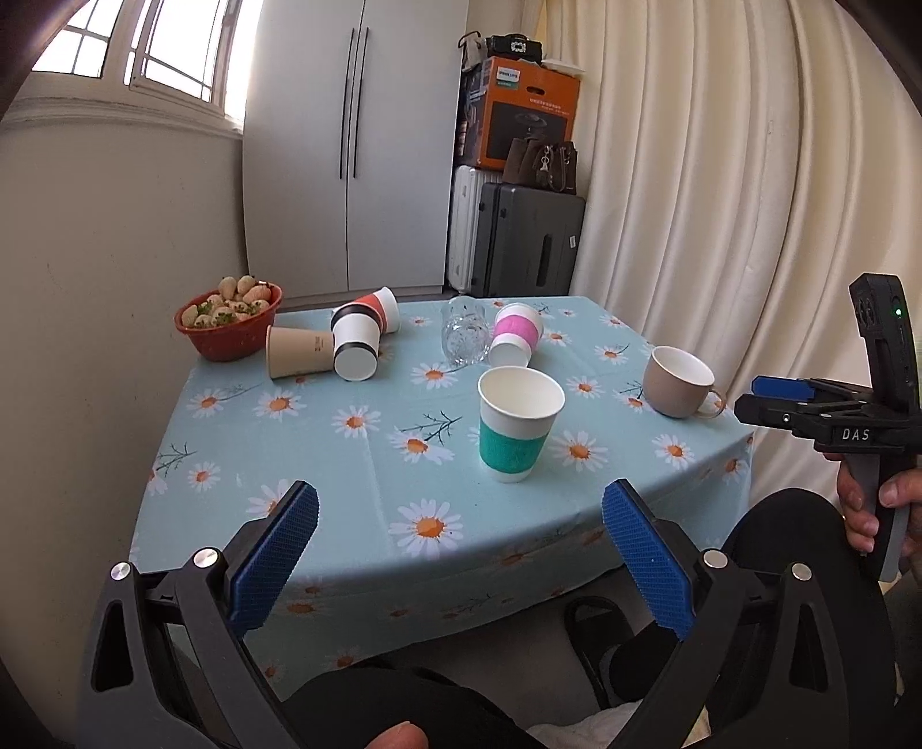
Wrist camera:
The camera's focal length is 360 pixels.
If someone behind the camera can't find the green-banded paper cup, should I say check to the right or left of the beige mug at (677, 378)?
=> left
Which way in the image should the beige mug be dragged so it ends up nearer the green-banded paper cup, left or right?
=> left
